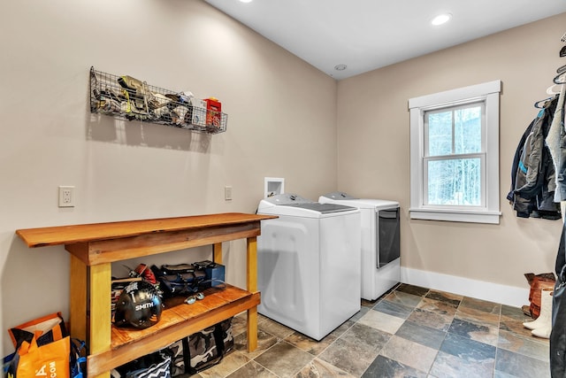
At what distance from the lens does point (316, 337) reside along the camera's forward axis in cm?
200

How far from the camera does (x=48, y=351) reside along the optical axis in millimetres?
1190

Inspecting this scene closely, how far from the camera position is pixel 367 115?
3447 mm

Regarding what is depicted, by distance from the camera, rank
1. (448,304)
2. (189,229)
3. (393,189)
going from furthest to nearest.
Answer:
(393,189), (448,304), (189,229)

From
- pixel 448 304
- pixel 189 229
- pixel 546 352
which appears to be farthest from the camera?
pixel 448 304

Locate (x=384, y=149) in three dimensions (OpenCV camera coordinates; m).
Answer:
(1.20, -0.47, 3.31)

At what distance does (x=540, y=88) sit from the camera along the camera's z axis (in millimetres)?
2424

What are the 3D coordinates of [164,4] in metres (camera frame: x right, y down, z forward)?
(-0.83, -1.29, 1.95)

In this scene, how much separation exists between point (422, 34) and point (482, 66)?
677 mm

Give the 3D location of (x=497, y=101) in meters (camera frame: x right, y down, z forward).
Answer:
(2.00, -0.82, 2.60)

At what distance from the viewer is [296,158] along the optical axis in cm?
305

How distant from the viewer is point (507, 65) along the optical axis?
101 inches

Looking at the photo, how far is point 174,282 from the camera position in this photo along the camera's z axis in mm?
1737

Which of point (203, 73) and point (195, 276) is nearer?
point (195, 276)

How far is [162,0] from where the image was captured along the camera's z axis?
6.35ft

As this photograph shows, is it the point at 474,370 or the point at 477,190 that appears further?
the point at 477,190

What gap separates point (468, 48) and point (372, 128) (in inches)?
46.6

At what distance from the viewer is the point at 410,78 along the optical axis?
10.3 ft

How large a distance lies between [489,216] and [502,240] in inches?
9.7

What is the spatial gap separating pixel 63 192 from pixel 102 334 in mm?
803

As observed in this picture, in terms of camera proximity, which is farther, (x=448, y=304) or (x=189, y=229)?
(x=448, y=304)

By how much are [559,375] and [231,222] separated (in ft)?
5.02

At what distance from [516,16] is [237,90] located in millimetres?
2468
